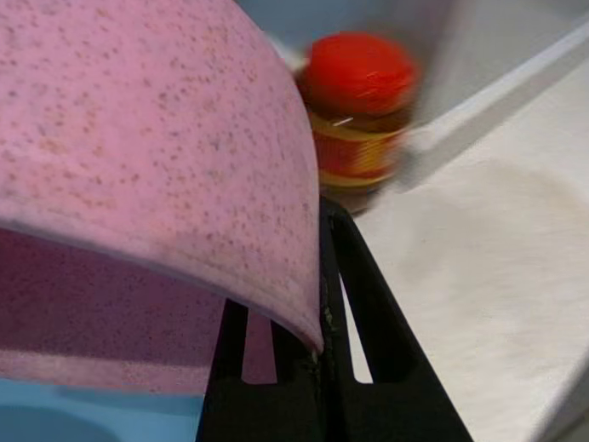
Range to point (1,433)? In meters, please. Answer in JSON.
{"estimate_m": 0.275}

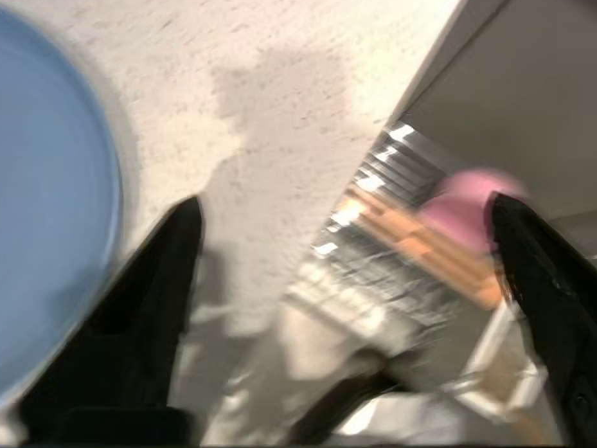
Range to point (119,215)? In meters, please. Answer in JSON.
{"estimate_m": 0.207}

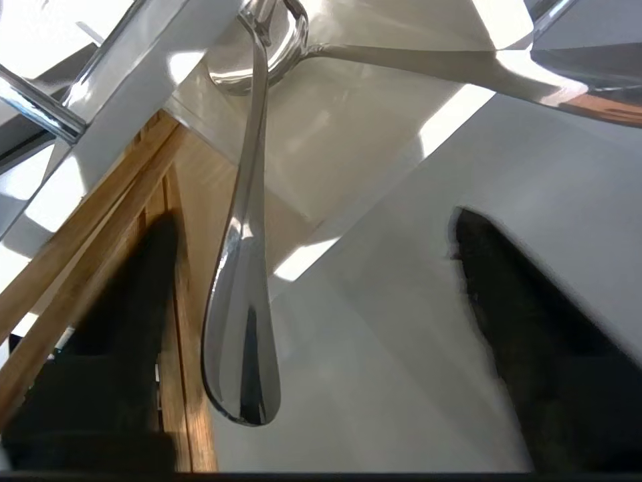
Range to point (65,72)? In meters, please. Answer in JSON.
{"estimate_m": 0.605}

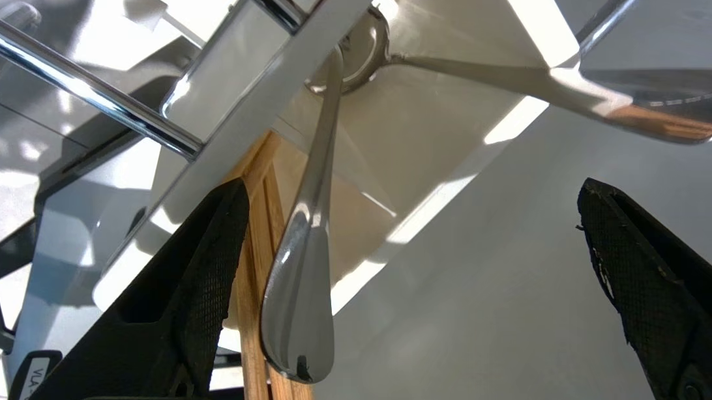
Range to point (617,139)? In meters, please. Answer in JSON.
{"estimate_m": 0.173}

